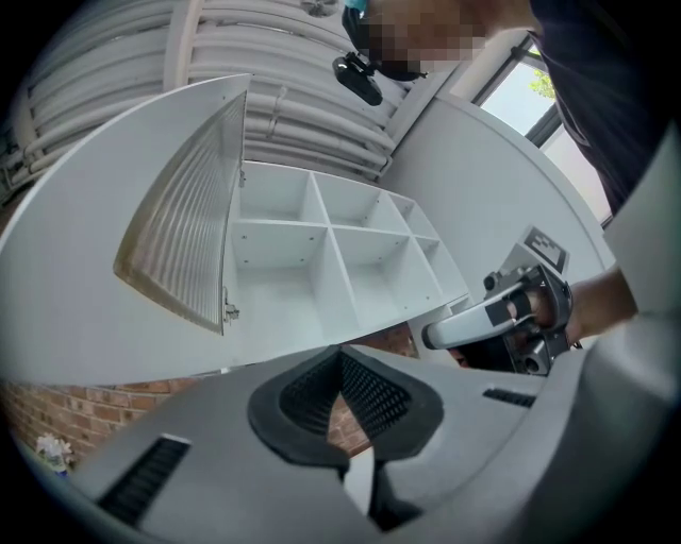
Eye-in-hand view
The spot at pixel [355, 143] — depth? Reply in plain English.
Answer:
I'd estimate 1.21 metres.
0.85 metres: is the spot at pixel [377, 156] farther than that from the camera?
Answer:
yes
Which sits closer to the camera, the spot at pixel [216, 206] or the spot at pixel [350, 174], in this frame? Reply in plain English.
Answer:
That's the spot at pixel [216, 206].
What depth does the camera see the spot at pixel [436, 343] at? Reply in plain English.
Answer:
Roughly 0.12 metres.
The spot at pixel [387, 129] is how far from the camera? Reply in plain English.
Answer:
About 1.31 metres from the camera.
